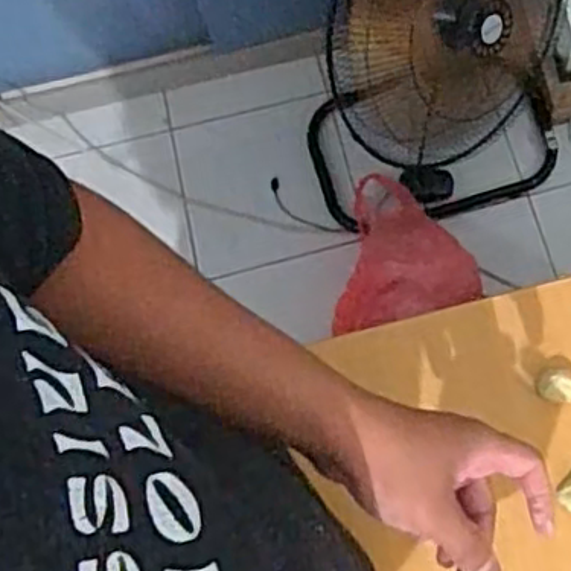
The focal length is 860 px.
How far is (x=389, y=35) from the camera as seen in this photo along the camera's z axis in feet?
4.779

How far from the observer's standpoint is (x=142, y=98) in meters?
1.667

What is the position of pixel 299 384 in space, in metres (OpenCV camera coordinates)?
(0.009, 0.051, 0.481)

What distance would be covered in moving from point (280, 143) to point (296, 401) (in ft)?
3.847

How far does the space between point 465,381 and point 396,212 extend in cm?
78.4

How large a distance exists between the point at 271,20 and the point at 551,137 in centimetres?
57.9

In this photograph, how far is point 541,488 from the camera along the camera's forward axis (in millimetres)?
534

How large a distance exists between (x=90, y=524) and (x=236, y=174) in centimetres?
136.8

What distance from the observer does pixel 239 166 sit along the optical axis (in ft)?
5.303

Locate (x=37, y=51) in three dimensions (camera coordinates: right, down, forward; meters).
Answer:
(-0.422, -0.403, 1.489)

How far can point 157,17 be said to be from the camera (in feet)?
4.875

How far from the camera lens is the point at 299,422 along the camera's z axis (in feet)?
1.580

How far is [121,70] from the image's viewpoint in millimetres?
1591

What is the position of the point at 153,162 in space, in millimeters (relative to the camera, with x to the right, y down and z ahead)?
(-246, -235, 1642)

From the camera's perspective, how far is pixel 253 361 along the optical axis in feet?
1.566

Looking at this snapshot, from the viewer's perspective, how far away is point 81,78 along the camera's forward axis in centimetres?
158.5

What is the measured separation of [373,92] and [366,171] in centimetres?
18.7

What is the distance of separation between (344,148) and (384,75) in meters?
0.161
